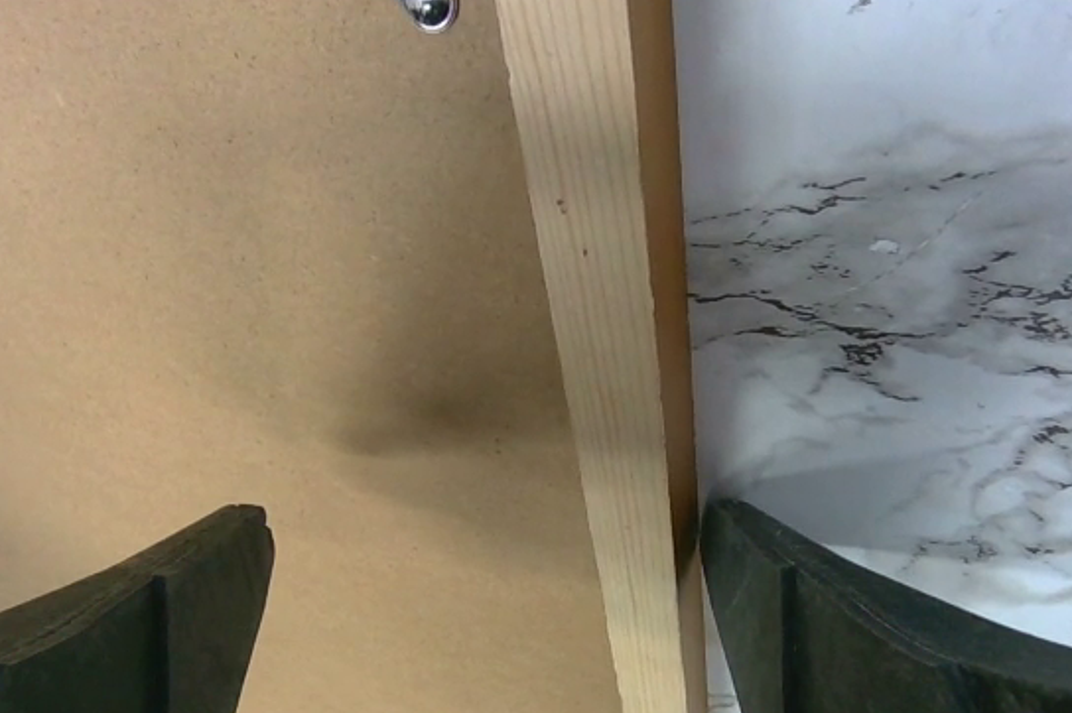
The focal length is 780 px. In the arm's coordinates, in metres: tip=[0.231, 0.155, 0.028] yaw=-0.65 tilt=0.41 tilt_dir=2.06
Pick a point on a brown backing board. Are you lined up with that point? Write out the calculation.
Brown backing board: pixel (207, 233)
Going straight down, the gripper lands at: (511, 476)
Gap right in the picture ≈ -0.063 m
Gap up in the picture ≈ 0.043 m
Picture right, in the arm's axes = (cos(yaw), sin(yaw)) = (cos(-0.65), sin(-0.65)) = (0.796, -0.605)
Picture up, in the arm's axes = (-sin(yaw), cos(yaw)) = (0.605, 0.796)
Move = gap right × picture right + gap up × picture up = -0.063 × (0.796, -0.605) + 0.043 × (0.605, 0.796) = (-0.024, 0.072) m
New position = tip + move = (0.231, 0.155) + (-0.024, 0.072) = (0.207, 0.227) m
Length of the move = √((-0.024)² + 0.072²) = 0.076 m
Lined up (within 0.02 m)? 0.076 ≥ 0.02, so no
